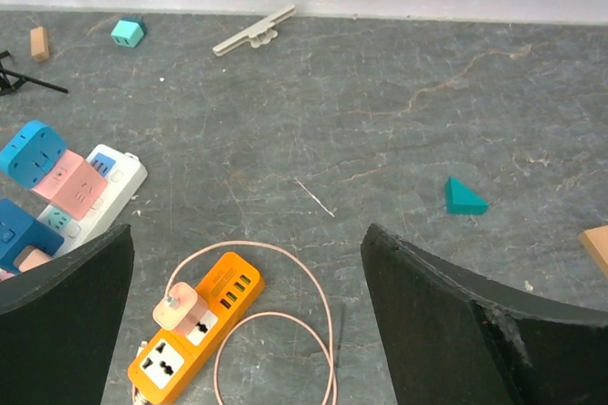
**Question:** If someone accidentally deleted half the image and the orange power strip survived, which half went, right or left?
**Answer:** right

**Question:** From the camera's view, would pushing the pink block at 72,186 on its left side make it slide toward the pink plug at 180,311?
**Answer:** yes

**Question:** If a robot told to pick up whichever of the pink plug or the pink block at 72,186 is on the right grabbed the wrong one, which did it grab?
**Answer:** the pink block

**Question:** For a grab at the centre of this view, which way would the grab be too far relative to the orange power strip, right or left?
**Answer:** right

